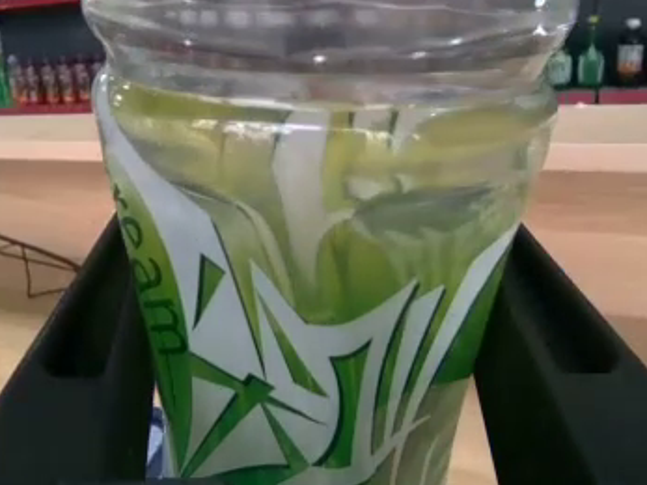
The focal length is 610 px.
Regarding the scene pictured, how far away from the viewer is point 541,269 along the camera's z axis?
0.337 feet

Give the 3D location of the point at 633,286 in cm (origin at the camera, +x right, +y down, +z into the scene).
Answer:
(25.0, 3.5, 52.3)

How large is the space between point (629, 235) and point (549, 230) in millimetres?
58

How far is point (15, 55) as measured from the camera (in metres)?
2.35

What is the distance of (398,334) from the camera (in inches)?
3.35

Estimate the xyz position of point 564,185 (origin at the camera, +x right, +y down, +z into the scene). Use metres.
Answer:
(0.190, -0.046, 0.505)

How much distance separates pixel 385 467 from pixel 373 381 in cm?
1.8

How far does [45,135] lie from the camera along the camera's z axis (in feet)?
1.92

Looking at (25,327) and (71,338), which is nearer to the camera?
(71,338)

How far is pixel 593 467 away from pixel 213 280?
4.9 centimetres

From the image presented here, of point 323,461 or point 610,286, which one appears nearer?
point 323,461

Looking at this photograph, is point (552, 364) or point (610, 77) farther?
point (610, 77)

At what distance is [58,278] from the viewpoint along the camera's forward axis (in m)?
0.68

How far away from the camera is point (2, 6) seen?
2.11 m

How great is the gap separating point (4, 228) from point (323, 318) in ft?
2.59

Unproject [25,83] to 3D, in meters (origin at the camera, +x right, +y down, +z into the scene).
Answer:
(-1.119, -0.598, 2.166)

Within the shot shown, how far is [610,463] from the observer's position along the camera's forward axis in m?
0.07

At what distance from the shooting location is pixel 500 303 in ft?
0.33

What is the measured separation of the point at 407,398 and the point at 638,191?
1.526ft

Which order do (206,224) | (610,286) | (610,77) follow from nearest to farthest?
(206,224)
(610,286)
(610,77)

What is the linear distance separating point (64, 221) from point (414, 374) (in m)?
0.71

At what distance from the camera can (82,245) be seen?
72.1 centimetres

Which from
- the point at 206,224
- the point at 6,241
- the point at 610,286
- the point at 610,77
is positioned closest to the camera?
the point at 206,224
